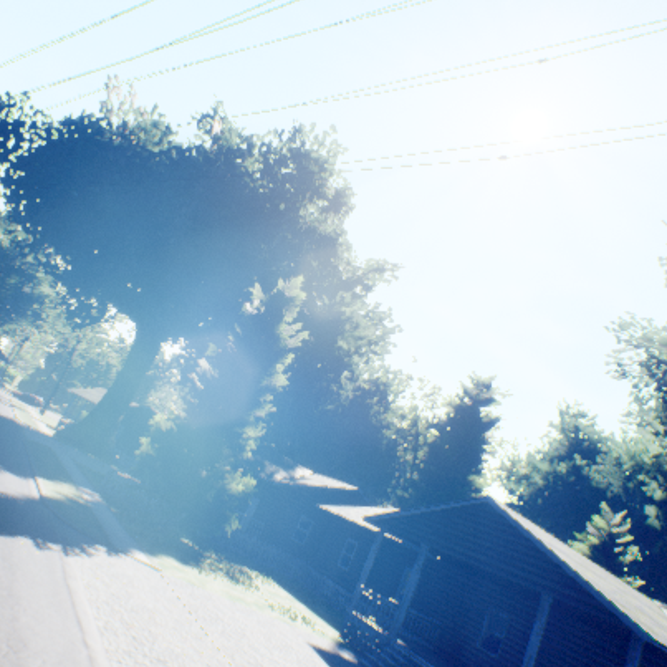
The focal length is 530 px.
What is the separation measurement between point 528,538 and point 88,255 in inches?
1412

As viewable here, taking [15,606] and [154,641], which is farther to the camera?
[154,641]

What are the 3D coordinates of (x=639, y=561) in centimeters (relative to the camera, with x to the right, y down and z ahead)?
(3229, 2439, 6129)

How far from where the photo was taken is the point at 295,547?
110 feet

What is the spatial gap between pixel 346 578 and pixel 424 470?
26433 millimetres

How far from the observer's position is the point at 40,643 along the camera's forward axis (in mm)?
7417

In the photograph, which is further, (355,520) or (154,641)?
(355,520)

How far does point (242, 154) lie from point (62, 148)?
1708 cm

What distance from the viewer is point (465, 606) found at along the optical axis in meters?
23.6

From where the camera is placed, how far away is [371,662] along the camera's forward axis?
18263mm

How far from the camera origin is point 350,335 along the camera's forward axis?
161ft

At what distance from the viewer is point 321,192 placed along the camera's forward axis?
2272 inches

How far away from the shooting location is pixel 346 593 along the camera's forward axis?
29.0m

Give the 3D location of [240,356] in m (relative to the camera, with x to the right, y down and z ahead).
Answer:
(-4.67, 1.09, 25.57)

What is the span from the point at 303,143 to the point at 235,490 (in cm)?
4390

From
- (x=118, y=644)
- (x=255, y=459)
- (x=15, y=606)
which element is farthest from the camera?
(x=255, y=459)

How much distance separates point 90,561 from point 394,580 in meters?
18.1

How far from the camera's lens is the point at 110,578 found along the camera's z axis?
1221 cm

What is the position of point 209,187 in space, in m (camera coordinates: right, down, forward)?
(-10.97, -12.69, 44.74)

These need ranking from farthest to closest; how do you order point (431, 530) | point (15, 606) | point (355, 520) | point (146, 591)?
point (355, 520), point (431, 530), point (146, 591), point (15, 606)

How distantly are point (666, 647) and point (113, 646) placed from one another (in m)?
12.8

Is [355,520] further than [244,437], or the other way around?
[355,520]

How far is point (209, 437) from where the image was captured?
23802 millimetres
